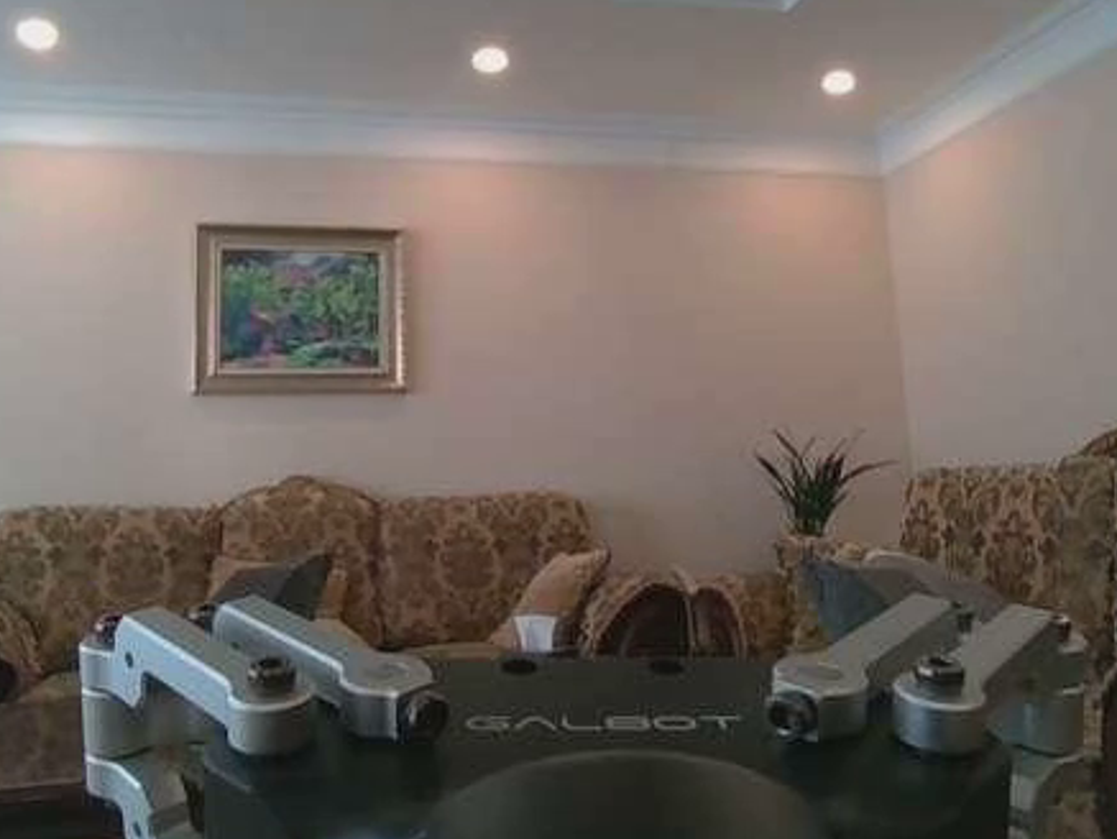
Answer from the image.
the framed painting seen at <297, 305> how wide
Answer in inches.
That'd be about 30.6in.
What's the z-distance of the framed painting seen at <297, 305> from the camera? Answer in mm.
The camera is 3838mm from the framed painting seen at <297, 305>.
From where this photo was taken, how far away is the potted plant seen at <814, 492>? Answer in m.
It's roughly 3.863m from the lens.
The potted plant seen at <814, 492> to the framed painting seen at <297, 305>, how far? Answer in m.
That's roughly 2.113m.
